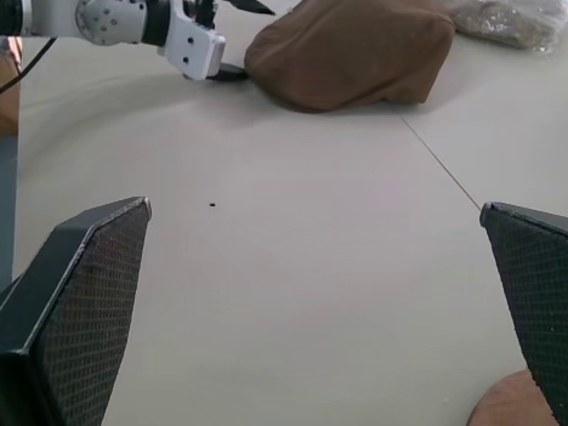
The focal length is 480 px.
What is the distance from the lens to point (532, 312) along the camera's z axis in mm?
88

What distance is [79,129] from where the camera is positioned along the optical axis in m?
0.467

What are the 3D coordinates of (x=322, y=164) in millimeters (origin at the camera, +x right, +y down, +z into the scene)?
(36, -47, 466)

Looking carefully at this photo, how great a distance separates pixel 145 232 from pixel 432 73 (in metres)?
0.480

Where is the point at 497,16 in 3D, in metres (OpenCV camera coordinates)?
(0.275, -0.255, 0.622)

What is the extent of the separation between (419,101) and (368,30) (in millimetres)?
98

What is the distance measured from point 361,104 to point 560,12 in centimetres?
33.4

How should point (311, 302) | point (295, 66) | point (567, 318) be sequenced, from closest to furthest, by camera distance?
point (567, 318), point (311, 302), point (295, 66)

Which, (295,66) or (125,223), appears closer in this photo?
(125,223)

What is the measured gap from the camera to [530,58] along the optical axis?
24.48 inches

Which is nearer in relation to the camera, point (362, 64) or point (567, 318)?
point (567, 318)

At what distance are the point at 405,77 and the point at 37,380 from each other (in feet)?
1.648

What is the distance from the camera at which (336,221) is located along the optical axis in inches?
16.38

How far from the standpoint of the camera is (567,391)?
0.079 meters

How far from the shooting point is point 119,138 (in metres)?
0.461

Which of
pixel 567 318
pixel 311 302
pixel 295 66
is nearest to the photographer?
pixel 567 318

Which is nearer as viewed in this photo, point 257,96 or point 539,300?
point 539,300

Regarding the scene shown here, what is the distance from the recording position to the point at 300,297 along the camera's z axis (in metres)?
0.360

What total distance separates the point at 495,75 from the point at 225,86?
32.9 cm

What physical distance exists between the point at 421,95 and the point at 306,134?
0.135m

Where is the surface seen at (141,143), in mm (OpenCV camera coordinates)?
(-140, -68, 459)

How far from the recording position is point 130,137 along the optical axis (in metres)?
0.464

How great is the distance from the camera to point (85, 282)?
67 millimetres
